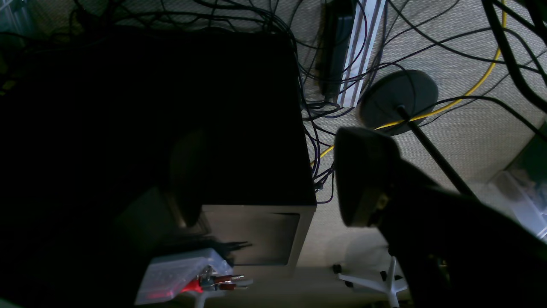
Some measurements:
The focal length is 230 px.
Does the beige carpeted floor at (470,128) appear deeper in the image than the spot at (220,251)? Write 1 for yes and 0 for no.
1
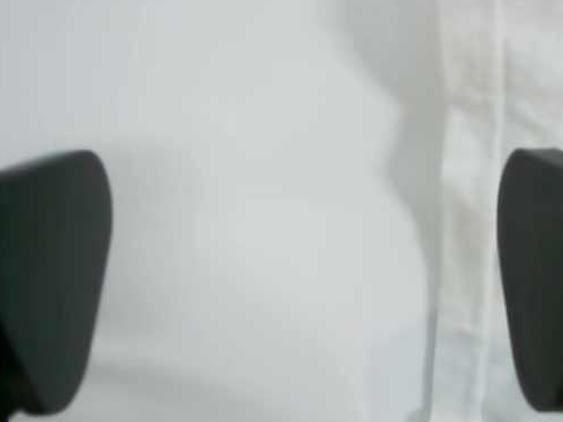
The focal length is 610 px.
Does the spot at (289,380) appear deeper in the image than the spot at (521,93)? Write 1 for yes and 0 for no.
1
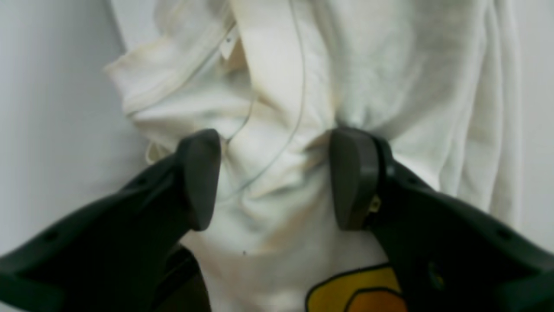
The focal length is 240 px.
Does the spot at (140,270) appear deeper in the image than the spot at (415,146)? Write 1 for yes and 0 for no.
0
